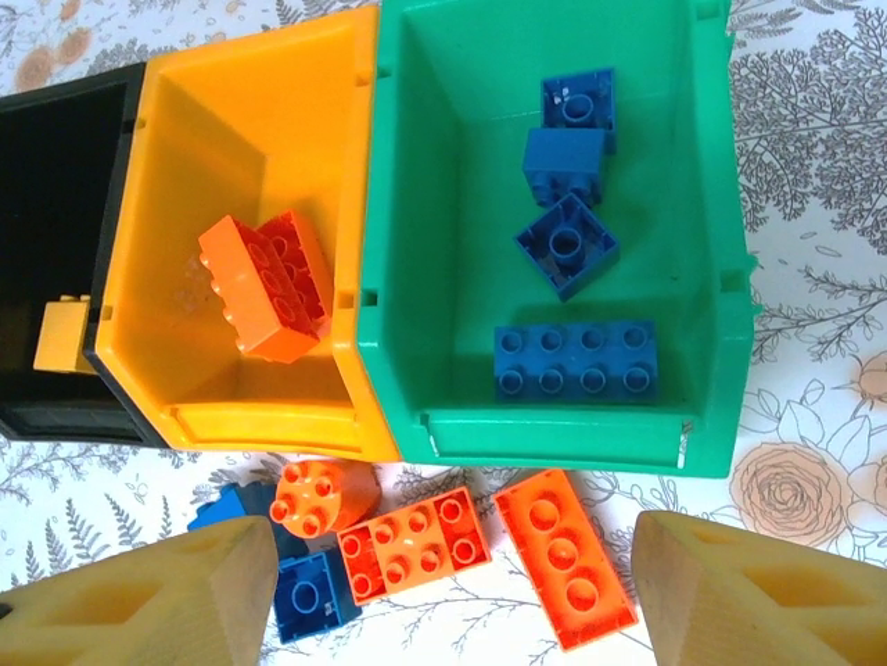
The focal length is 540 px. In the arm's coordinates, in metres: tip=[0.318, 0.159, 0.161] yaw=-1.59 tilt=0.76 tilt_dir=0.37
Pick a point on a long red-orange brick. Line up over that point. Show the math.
Long red-orange brick: at (566, 555)
Going straight down, the gripper lands at: (566, 499)
Offset right in the image ~ -0.002 m
Offset up in the image ~ -0.021 m
Image right, in the arm's axes = (cos(yaw), sin(yaw)) = (cos(-1.59), sin(-1.59)) = (-0.019, -1.000)
Image up, in the arm's axes = (-sin(yaw), cos(yaw)) = (1.000, -0.019)
Move = offset right * image right + offset up * image up = -0.002 * (-0.019, -1.000) + (-0.021) * (1.000, -0.019) = (-0.021, 0.002) m
Target = tip + move = (0.318, 0.159) + (-0.021, 0.002) = (0.297, 0.161) m
Distance to move = sqrt((-0.021)**2 + 0.002**2) = 0.021 m
Lined up before moving (within 0.02 m)? 0.021 >= 0.02, so no
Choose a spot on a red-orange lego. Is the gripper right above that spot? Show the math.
Red-orange lego: at (264, 286)
Going straight down, the gripper lands at: (566, 499)
Offset right in the image ~ -0.116 m
Offset up in the image ~ 0.091 m
Image right, in the arm's axes = (cos(yaw), sin(yaw)) = (cos(-1.59), sin(-1.59)) = (-0.019, -1.000)
Image up, in the arm's axes = (-sin(yaw), cos(yaw)) = (1.000, -0.019)
Move = offset right * image right + offset up * image up = -0.116 * (-0.019, -1.000) + 0.091 * (1.000, -0.019) = (0.093, 0.114) m
Target = tip + move = (0.318, 0.159) + (0.093, 0.114) = (0.411, 0.273) m
Distance to move = sqrt(0.093**2 + 0.114**2) = 0.147 m
Lined up (within 0.02 m)? 0.147 >= 0.02, so no
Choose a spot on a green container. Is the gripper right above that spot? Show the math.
Green container: at (416, 208)
Going straight down, the gripper lands at: (566, 499)
Offset right in the image ~ -0.042 m
Offset up in the image ~ 0.111 m
Image right, in the arm's axes = (cos(yaw), sin(yaw)) = (cos(-1.59), sin(-1.59)) = (-0.019, -1.000)
Image up, in the arm's axes = (-sin(yaw), cos(yaw)) = (1.000, -0.019)
Move = offset right * image right + offset up * image up = -0.042 * (-0.019, -1.000) + 0.111 * (1.000, -0.019) = (0.112, 0.040) m
Target = tip + move = (0.318, 0.159) + (0.112, 0.040) = (0.430, 0.199) m
Distance to move = sqrt(0.112**2 + 0.040**2) = 0.119 m
Lined up (within 0.02 m)? 0.119 >= 0.02, so no
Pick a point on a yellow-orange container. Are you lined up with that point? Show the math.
Yellow-orange container: at (222, 113)
Going straight down, the gripper lands at: (566, 499)
Offset right in the image ~ -0.151 m
Offset up in the image ~ 0.188 m
Image right, in the arm's axes = (cos(yaw), sin(yaw)) = (cos(-1.59), sin(-1.59)) = (-0.019, -1.000)
Image up, in the arm's axes = (-sin(yaw), cos(yaw)) = (1.000, -0.019)
Move = offset right * image right + offset up * image up = -0.151 * (-0.019, -1.000) + 0.188 * (1.000, -0.019) = (0.191, 0.147) m
Target = tip + move = (0.318, 0.159) + (0.191, 0.147) = (0.509, 0.306) m
Distance to move = sqrt(0.191**2 + 0.147**2) = 0.241 m
Lined up (within 0.02 m)? 0.241 >= 0.02, so no
